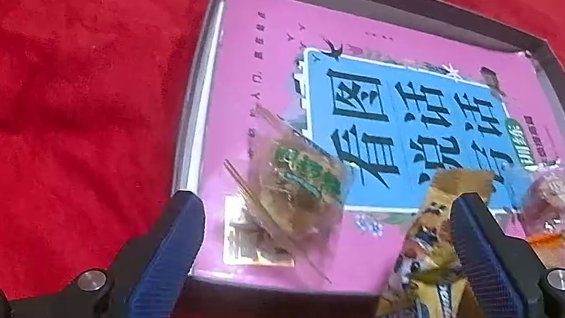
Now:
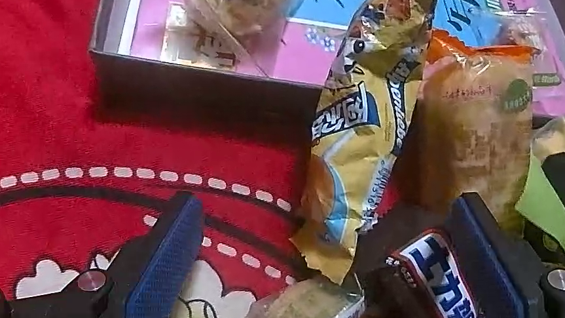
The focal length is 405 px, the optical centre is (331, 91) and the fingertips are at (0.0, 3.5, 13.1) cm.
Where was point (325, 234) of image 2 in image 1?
out of view
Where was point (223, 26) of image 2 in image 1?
[283, 232]
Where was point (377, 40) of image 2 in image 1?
[431, 260]
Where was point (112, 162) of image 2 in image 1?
out of view
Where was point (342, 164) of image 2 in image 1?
out of view
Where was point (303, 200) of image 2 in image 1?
out of view
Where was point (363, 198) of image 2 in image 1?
out of view
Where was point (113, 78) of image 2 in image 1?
[186, 287]
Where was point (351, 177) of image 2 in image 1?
out of view
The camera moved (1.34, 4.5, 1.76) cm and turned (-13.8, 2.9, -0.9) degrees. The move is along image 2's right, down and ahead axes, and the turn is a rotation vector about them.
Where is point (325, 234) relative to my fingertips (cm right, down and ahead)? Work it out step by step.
In image 1: out of view, so can't triangulate
Depth by eye ≈ 12.4 cm
Right of the camera ≈ -0.2 cm
Down from the camera ≈ 4.6 cm
Offset = (right, down, depth) − fingertips = (-0.2, 4.6, 12.4) − (0.0, 3.5, 13.1) = (-0.2, 1.1, -0.7) cm
Between the fingers? yes
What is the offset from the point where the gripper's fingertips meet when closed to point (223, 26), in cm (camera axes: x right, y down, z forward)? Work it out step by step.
In image 1: (283, 232)
Lens distortion: too large to triangulate
Depth by eye ≈ 15.5 cm
Right of the camera ≈ -4.3 cm
Down from the camera ≈ -2.6 cm
Offset = (right, down, depth) − fingertips = (-4.3, -2.6, 15.5) − (0.0, 3.5, 13.1) = (-4.3, -6.1, 2.4) cm
Between the fingers? no
